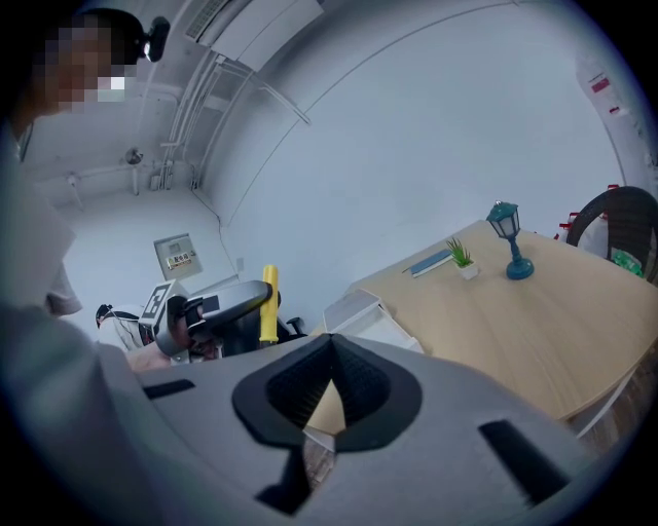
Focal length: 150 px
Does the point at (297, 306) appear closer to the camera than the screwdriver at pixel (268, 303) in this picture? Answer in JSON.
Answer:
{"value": false}
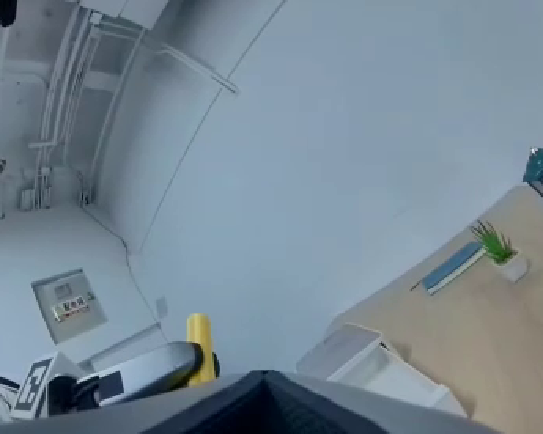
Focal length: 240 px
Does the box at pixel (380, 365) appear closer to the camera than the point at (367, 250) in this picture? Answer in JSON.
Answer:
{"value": true}
